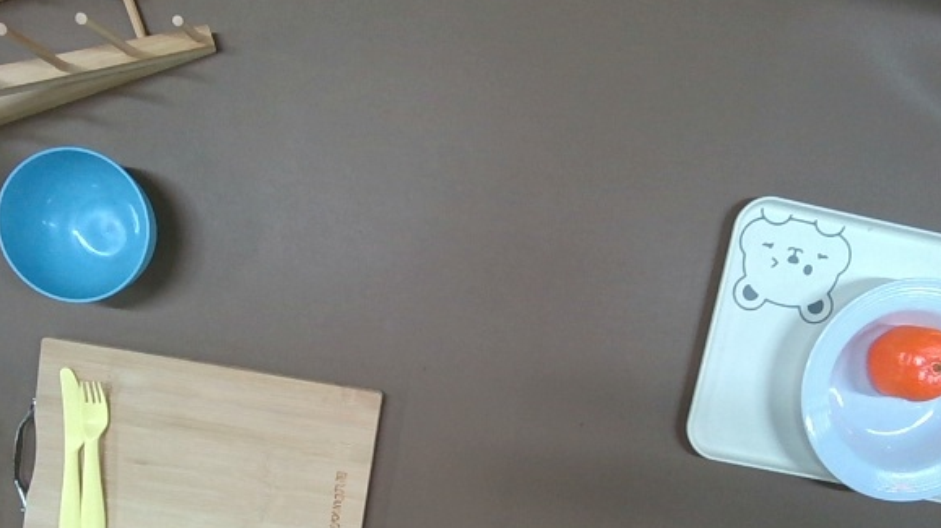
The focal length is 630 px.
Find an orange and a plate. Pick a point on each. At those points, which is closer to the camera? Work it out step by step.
Orange: at (915, 364), depth ≈ 57.9 cm
Plate: at (871, 455), depth ≈ 64.6 cm
Compare the depths: 57.9 < 64.6
Answer: orange
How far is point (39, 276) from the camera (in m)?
0.571
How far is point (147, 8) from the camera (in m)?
0.585
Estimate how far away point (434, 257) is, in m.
0.616
